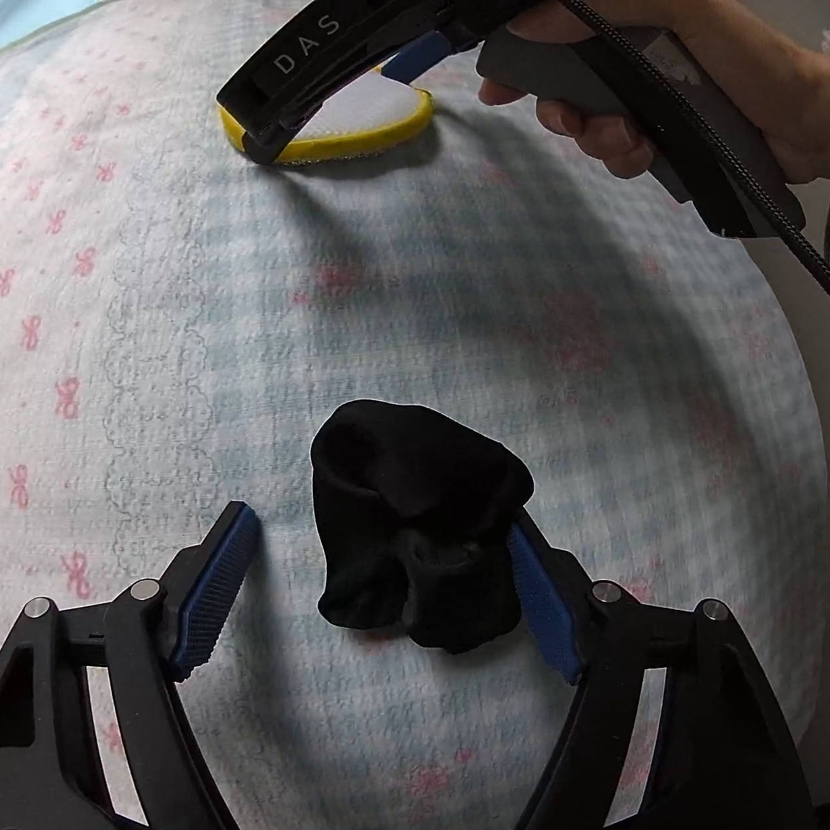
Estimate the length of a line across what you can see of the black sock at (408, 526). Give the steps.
True size: about 5.3 cm
Opposite edges: (314, 517), (509, 536)
Size in pixels = sqrt((509 - 314)^2 + (536 - 517)^2) = 196 px
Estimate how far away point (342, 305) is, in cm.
13.9
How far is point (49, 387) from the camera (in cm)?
11.3
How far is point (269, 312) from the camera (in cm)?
13.4
